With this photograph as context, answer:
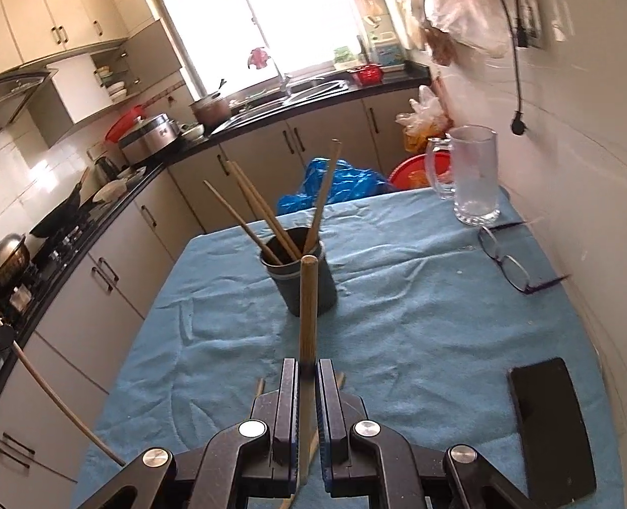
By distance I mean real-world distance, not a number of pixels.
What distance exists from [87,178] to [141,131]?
19.93 inches

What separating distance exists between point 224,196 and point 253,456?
172.7cm

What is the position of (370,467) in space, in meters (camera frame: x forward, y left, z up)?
(0.061, -0.014, -0.051)

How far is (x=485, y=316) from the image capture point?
0.34m

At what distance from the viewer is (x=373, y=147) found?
143.3 cm

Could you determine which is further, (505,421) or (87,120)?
(87,120)

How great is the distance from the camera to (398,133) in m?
1.37

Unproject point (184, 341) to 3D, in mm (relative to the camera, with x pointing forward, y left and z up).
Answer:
(459, 210, -139)

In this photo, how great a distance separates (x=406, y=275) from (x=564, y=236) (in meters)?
0.38

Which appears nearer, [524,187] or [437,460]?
[437,460]

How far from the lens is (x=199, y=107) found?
1.65 metres

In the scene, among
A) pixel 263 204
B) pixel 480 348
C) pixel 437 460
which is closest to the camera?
pixel 437 460

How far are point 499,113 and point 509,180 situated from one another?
18.4 cm

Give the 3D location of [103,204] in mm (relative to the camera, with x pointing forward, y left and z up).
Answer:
(1318, 1066, 285)

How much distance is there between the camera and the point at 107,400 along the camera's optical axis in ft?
1.29

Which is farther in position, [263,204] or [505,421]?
[263,204]

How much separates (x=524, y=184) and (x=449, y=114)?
0.62 meters

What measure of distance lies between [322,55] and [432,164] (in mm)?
1644

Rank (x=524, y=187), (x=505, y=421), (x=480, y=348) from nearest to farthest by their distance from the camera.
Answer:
(x=505, y=421) → (x=480, y=348) → (x=524, y=187)

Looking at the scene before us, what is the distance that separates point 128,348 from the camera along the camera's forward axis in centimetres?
108.5

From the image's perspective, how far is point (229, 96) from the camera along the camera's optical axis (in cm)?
187.3

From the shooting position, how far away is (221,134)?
4.747 ft

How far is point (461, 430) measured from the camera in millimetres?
243
